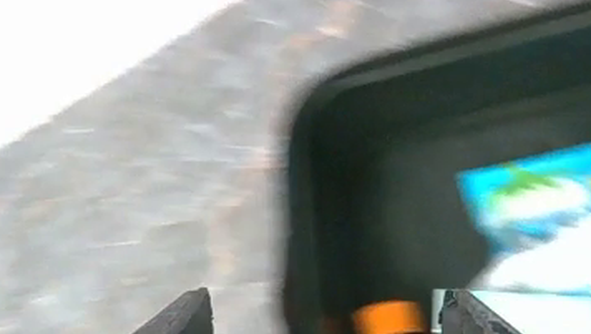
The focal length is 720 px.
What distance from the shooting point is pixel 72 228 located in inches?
18.94

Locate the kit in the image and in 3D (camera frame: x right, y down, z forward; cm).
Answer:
[563, 30], at (12.0, -6.1, 32.1)

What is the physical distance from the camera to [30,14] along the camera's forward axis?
47.7 centimetres

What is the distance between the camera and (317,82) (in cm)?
35.0

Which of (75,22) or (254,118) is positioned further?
(75,22)

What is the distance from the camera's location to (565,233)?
0.332 meters

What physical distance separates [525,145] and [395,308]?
0.117m

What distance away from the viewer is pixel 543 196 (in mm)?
353

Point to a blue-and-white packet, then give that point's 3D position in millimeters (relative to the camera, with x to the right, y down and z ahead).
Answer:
(588,246), at (133, 36, 318)

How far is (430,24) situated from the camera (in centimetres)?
43.5

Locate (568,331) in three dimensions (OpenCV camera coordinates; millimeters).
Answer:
(119, 72, 302)

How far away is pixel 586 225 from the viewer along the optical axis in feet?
1.076

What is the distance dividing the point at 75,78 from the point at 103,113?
38mm

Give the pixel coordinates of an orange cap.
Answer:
[390,321]

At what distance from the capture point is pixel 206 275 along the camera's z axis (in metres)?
0.433

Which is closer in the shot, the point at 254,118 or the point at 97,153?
the point at 254,118

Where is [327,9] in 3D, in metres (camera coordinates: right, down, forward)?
(0.021, -0.100, 0.466)

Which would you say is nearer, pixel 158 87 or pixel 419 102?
pixel 419 102

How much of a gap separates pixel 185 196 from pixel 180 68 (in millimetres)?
92

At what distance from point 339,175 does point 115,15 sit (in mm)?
214
